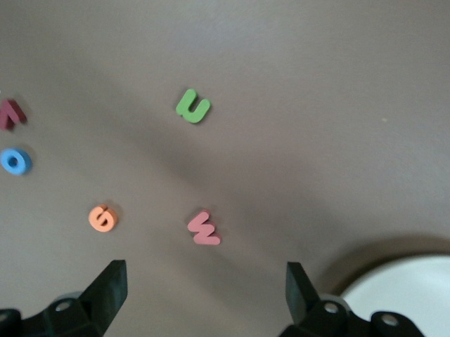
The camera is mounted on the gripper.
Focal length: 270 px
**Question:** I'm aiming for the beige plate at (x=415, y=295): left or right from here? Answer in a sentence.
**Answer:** Horizontally, the beige plate at (x=415, y=295) is offset from the gripper to the right.

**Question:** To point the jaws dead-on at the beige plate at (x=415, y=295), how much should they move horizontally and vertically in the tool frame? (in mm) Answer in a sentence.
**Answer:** Move the gripper 193 mm to the right and 72 mm down.

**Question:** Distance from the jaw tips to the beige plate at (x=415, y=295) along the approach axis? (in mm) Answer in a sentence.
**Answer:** Along the gripper's pointing direction, the beige plate at (x=415, y=295) lies ahead of the fingertips by 86 mm.

